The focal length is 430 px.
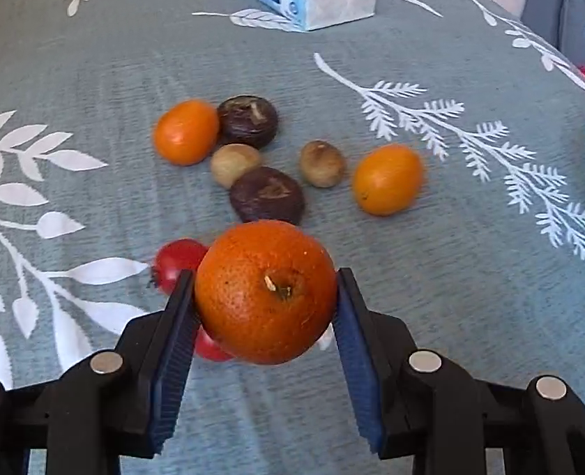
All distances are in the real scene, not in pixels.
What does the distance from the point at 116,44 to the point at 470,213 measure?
0.31 metres

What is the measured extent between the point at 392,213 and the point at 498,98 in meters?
0.19

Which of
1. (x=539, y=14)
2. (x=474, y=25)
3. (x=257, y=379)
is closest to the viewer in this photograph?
(x=257, y=379)

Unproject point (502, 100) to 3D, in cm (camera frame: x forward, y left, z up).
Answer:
(33.2, -18.7, 11.4)

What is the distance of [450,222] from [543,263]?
2.66 inches

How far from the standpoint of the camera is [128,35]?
326mm

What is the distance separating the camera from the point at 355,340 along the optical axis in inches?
3.67

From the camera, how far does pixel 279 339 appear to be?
0.10m

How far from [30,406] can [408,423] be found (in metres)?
0.07

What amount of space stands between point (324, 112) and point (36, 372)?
24.3 centimetres

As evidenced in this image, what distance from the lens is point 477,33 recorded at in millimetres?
402

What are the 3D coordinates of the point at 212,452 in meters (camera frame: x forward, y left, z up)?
(0.159, 0.031, -0.090)

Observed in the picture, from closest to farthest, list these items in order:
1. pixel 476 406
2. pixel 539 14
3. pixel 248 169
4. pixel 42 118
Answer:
pixel 476 406, pixel 248 169, pixel 42 118, pixel 539 14

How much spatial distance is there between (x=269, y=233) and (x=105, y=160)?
17.9 centimetres

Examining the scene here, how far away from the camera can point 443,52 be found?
1.195 feet

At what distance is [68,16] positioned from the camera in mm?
342

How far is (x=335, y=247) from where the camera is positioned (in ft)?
0.75

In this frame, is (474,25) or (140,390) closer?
(140,390)

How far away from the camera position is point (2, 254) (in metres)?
0.20

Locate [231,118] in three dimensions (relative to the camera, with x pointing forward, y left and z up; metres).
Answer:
(0.253, 0.037, 0.072)

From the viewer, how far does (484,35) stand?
1.315 ft

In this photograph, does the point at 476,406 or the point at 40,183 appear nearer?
the point at 476,406

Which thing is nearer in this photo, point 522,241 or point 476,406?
point 476,406
